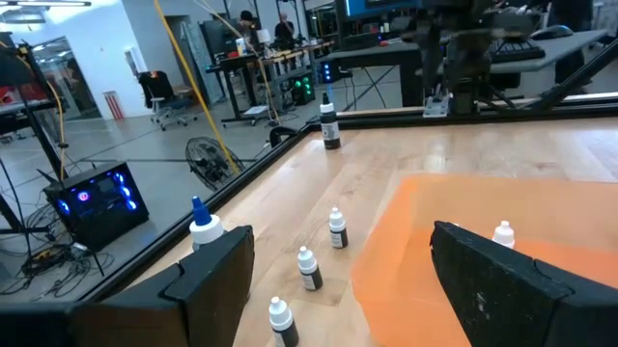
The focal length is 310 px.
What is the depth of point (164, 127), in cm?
509.7
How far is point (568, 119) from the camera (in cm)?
59.2
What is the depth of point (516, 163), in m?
0.474
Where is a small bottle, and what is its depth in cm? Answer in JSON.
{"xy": [307, 263], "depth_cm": 29.9}
